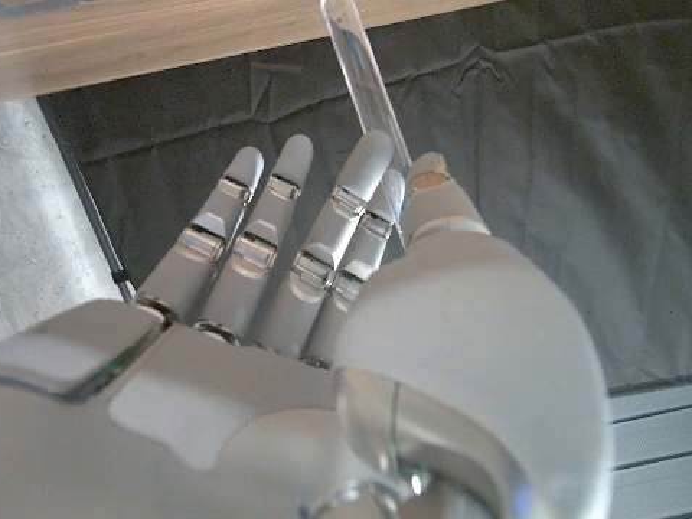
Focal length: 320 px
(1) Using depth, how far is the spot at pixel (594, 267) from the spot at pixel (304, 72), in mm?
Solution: 725
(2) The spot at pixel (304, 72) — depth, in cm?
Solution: 57.8
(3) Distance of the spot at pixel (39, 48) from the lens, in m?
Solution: 0.355
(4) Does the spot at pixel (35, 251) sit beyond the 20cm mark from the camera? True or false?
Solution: true
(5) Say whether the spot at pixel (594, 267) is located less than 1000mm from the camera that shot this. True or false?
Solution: true
